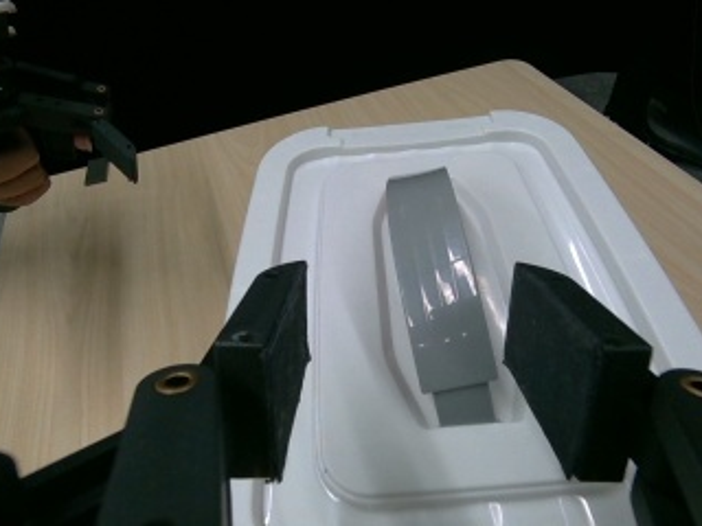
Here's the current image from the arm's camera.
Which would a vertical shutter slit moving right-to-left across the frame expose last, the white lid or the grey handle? The white lid.
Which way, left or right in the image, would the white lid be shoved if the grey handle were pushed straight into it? Left.
